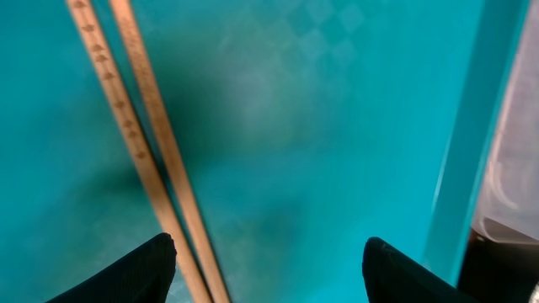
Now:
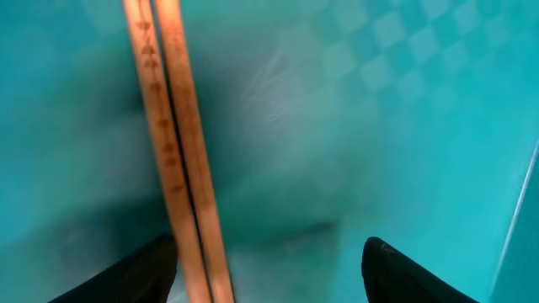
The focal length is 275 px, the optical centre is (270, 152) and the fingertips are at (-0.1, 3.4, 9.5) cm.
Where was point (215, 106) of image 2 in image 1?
[177, 82]
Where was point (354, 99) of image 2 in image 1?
[297, 66]
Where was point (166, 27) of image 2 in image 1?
[120, 23]
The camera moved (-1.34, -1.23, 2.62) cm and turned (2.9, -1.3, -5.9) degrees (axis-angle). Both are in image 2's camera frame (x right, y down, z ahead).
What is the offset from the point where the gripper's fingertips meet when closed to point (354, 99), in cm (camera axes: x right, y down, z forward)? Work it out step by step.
Same point in image 1: (297, 66)
Lens distortion: small
Without the rotation = (297, 66) rotated by (-2.9, 1.3, 5.9) degrees = (311, 84)
Shift in x = 311 − 354 = -43 px
Pixels from centre = 311 − 270 = 41 px
Depth = (focal length × move right − pixels from centre × move ahead) / shift = (275 × (-1.34) − 41 × 2.62) / (-43) = (-368.5 − 107.42) / (-43) = -475.92 / (-43) = 11.1 cm
Right of the camera = (x − centre x) × depth / focal length = (354 − 270) × 11.1 / 275 = 3.4 cm
Down from the camera = (y − centre y) × depth / focal length = (99 − 152) × 11.1 / 275 = -2.1 cm
From the fingertips = (right, down, depth) − fingertips = (3.4, -2.1, 11.1) − (-0.1, 3.4, 9.5) = (3.5, -5.5, 1.6) cm
Between the fingers? no
